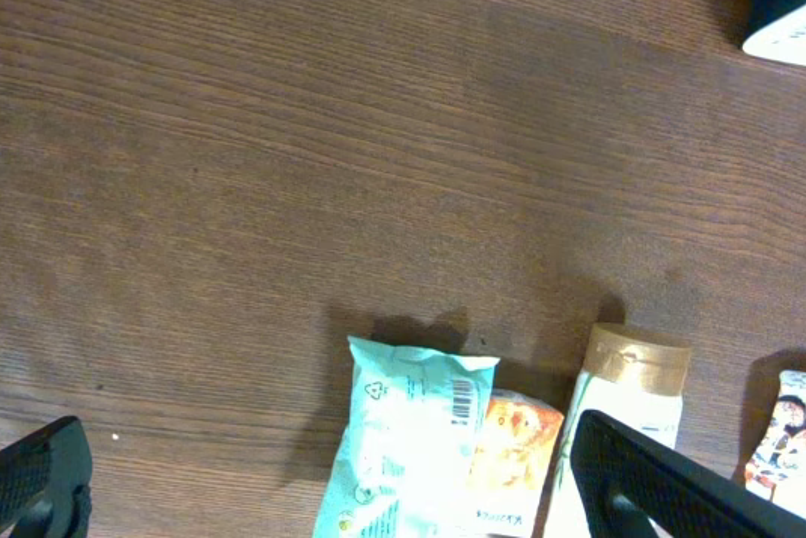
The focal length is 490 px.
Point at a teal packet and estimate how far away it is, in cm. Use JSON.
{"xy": [395, 495], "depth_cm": 24.9}
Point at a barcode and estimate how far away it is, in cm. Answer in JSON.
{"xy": [461, 407], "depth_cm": 24.9}
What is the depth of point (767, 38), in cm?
26.5
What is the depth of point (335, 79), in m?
0.261
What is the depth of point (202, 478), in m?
0.274
